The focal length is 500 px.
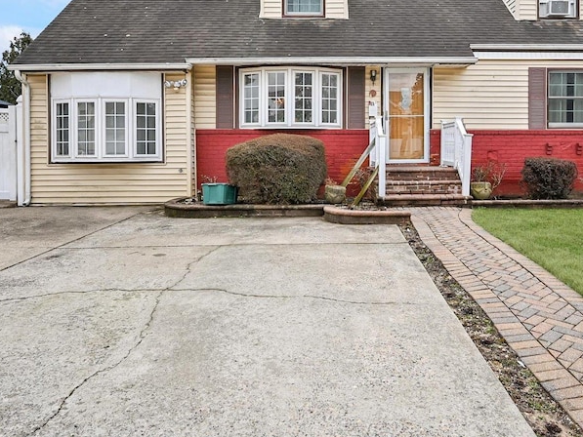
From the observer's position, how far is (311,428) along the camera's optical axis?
2.53m

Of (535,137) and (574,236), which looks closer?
(574,236)

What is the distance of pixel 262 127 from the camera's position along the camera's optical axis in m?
12.0

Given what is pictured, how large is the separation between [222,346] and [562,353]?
89.6 inches

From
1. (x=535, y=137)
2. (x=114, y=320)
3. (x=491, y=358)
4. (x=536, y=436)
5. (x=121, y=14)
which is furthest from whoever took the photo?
(x=121, y=14)

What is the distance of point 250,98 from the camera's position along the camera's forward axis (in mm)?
12223

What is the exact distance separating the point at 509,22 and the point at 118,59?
9958mm

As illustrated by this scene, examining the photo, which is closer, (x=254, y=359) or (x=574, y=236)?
(x=254, y=359)

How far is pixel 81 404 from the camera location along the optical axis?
2.92 m

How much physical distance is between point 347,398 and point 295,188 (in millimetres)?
7444

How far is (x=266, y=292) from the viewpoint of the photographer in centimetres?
485

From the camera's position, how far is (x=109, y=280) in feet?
18.1

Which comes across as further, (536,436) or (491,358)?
(491,358)

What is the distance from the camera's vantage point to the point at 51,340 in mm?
3870

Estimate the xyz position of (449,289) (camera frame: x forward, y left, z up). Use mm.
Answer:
(4801, -1559, -689)

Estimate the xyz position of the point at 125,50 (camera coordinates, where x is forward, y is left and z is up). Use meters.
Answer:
(12.28, 4.00, 4.13)

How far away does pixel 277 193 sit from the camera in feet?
33.2

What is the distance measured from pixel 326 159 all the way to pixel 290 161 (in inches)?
79.4

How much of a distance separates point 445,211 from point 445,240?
256 cm

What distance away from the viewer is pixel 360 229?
26.7ft

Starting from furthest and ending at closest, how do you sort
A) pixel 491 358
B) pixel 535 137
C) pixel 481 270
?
1. pixel 535 137
2. pixel 481 270
3. pixel 491 358

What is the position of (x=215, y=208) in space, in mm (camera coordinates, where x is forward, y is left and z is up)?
(10210, 1493, 234)

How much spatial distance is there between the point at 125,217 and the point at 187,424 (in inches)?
334
